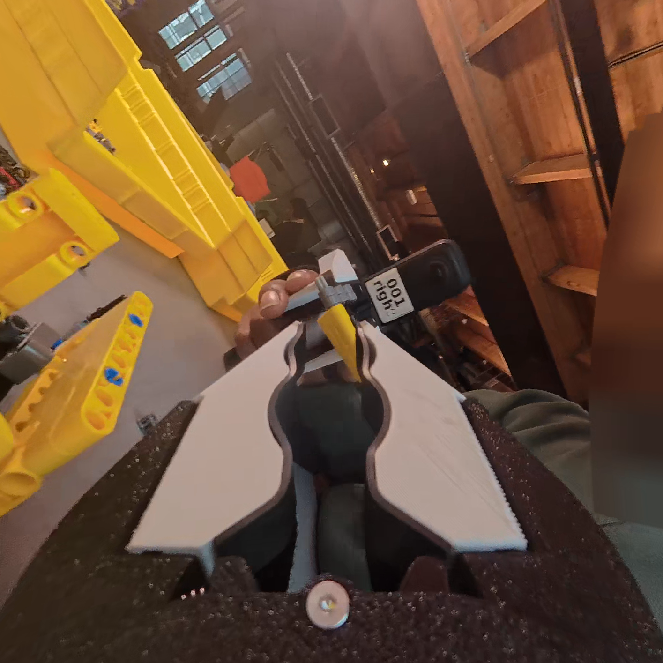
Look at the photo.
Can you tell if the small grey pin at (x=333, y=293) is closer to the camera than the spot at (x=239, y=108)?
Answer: yes
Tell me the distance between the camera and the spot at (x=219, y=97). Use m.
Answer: approx. 4.5 m
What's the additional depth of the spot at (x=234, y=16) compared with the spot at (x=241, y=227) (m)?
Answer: approx. 4.1 m
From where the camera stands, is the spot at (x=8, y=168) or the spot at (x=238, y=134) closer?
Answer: the spot at (x=8, y=168)
